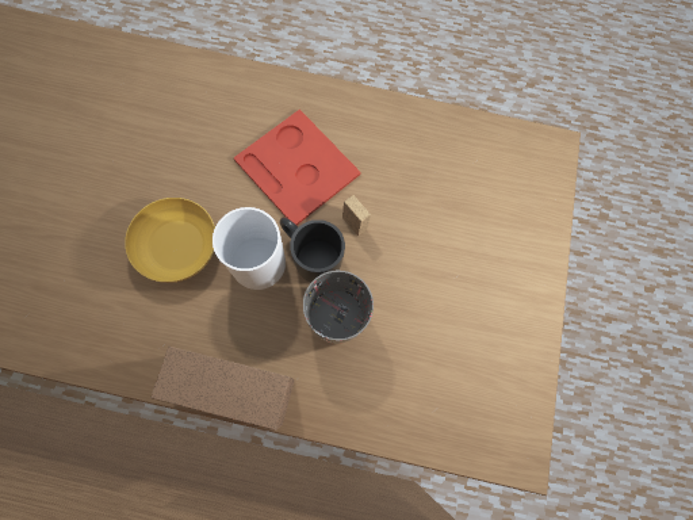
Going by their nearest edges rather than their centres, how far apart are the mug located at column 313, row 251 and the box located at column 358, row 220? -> 3.5 centimeters.
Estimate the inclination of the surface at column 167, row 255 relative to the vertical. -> 90 degrees.
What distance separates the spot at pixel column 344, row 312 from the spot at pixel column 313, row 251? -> 10.1 centimeters.
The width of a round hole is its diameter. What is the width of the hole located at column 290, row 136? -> 4.2 centimeters.
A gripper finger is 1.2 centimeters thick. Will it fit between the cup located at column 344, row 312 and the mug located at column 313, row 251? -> No.
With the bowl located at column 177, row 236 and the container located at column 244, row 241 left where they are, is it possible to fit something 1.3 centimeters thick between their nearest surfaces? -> Yes.
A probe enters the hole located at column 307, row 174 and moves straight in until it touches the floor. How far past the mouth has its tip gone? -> 0.6 centimeters.
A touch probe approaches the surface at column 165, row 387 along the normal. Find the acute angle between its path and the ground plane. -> 90 degrees.
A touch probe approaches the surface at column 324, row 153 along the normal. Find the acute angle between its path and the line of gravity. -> 0 degrees.
